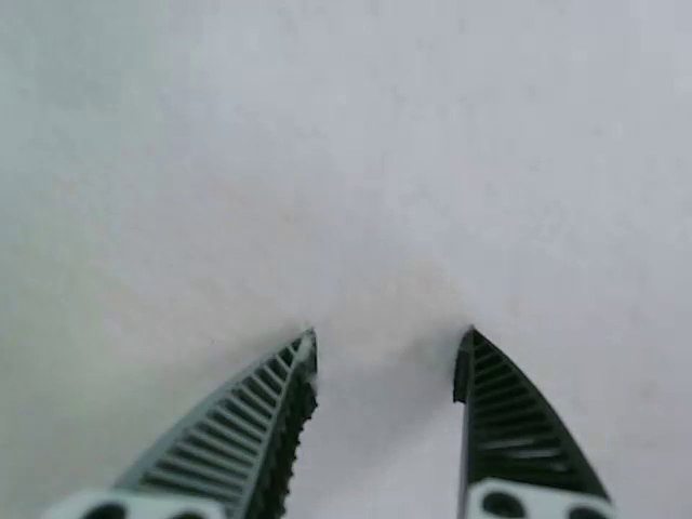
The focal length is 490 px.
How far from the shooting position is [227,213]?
0.133 m

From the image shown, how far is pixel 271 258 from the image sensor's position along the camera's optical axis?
0.136 meters

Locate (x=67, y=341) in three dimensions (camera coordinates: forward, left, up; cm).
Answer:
(14.7, 7.9, -2.6)

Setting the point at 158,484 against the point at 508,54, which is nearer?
the point at 158,484

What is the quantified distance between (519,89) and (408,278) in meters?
0.056

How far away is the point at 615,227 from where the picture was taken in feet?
0.427

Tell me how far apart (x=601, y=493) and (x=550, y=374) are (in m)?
0.065

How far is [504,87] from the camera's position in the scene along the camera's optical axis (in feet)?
0.397

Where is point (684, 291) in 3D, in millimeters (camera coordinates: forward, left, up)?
(134, -96, -10)

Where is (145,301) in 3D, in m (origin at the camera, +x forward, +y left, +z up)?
(0.142, 0.055, -0.014)

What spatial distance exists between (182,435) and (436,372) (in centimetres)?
7.9

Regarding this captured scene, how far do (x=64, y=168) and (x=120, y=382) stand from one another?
6.5cm

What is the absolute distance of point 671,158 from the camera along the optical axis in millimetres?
125

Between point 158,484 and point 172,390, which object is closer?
point 158,484

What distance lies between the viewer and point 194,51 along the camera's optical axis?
0.397ft

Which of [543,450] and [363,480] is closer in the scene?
[543,450]

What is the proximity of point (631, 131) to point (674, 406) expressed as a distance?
8.3 cm

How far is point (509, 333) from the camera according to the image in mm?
140

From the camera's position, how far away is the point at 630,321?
0.138m

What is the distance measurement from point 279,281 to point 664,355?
11.1 cm

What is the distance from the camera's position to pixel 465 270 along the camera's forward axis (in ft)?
0.444
